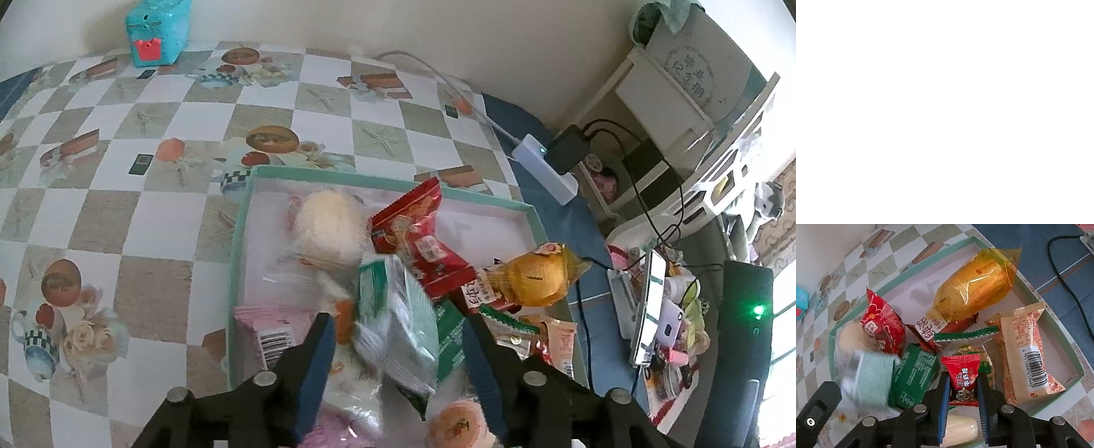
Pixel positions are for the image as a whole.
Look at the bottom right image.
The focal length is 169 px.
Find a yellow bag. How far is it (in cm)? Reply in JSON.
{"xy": [975, 290], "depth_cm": 14.0}
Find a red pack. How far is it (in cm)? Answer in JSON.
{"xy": [883, 325], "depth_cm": 16.2}
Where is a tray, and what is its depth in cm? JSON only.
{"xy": [1057, 328], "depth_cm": 15.3}
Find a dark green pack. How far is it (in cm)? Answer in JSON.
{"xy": [915, 377], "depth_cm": 16.7}
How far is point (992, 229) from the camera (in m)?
0.255
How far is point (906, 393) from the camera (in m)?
0.164
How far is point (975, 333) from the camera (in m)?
0.166
